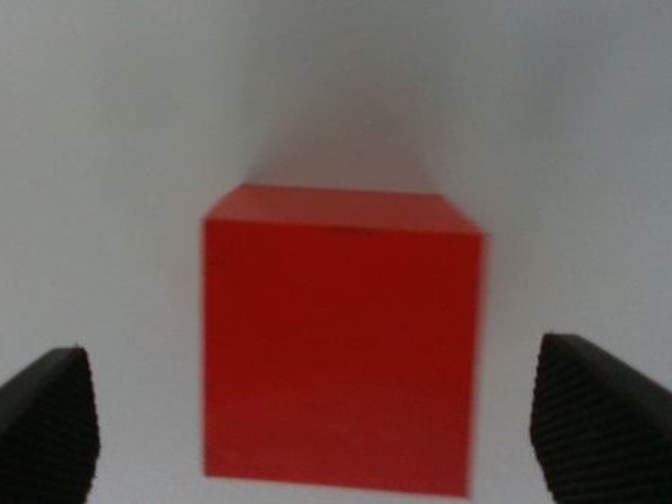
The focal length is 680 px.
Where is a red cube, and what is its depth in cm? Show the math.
Location: (338, 341)
Opposite edges: (205, 347), (475, 364)
Span in the image = √((475 − 205)² + (364 − 347)²) = 271 px
Physical span ≈ 5.3 cm
Distance from the camera = focal length × physical span ÷ span in the image = 680 × 5.3 ÷ 271 = 13.3 cm
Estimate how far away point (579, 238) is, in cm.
15.8
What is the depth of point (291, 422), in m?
0.131
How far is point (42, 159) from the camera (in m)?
0.163
